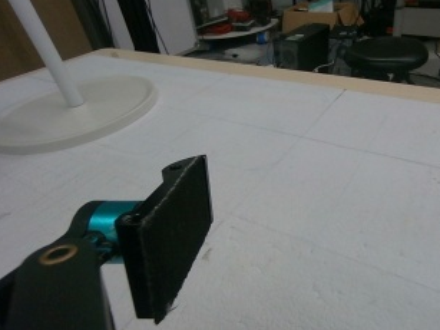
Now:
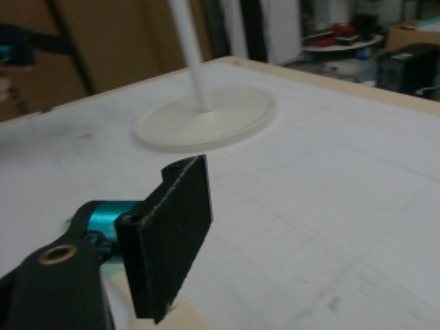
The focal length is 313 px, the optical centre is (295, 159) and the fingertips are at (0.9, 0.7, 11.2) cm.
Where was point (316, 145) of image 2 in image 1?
[196, 124]
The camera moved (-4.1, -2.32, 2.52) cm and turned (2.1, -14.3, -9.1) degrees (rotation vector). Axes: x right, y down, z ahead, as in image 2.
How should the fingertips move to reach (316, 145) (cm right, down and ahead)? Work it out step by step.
In image 1: (196, 124)
Lens distortion: small
Without the rotation = (196, 124) rotated by (-2.1, 14.3, 9.1) degrees = (283, 128)
Disparity in x = 283 − 316 = -33 px
Pixels from centre = 283 − 295 = -12 px
Depth = (focal length × move right − pixels from centre × move ahead) ÷ disparity = (313 × (-4.1) − (-12) × 2.52) ÷ (-33) = (-1283.3 − (-30.24)) ÷ (-33) = -1253.06 ÷ (-33) = 38.0 cm
Right of the camera = (x − centre x) × depth ÷ focal length = (316 − 295) × 38.0 ÷ 313 = 2.5 cm
Down from the camera = (y − centre y) × depth ÷ focal length = (145 − 159) × 38.0 ÷ 313 = -1.7 cm
Offset = (right, down, depth) − fingertips = (2.5, -1.7, 38.0) − (0.9, 0.7, 11.2) = (1.6, -2.4, 26.8) cm
Would the fingertips close on that exact spot? no
